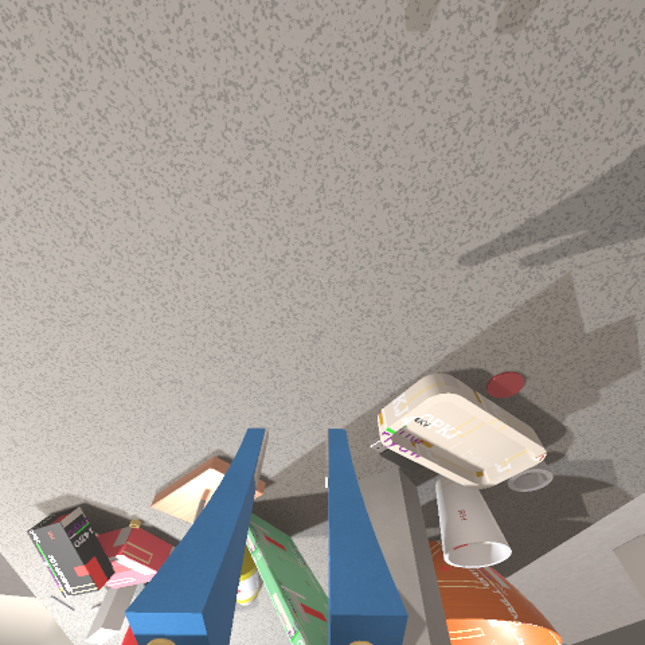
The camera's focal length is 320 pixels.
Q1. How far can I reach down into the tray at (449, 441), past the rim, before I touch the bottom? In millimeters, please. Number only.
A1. 11

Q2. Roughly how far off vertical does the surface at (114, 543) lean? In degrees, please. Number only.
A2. 0

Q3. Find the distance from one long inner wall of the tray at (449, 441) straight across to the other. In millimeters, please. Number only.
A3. 55

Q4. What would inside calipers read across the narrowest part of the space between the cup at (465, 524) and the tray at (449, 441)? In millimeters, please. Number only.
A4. 7

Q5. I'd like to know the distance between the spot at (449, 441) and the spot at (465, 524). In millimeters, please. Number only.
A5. 68

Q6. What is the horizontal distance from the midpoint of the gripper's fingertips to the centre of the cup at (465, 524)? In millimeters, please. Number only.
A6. 232

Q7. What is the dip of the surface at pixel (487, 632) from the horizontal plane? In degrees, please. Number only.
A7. 56

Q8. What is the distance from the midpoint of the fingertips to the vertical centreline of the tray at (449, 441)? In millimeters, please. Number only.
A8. 156

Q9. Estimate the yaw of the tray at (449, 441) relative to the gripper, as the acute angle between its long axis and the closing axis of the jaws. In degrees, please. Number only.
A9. 36

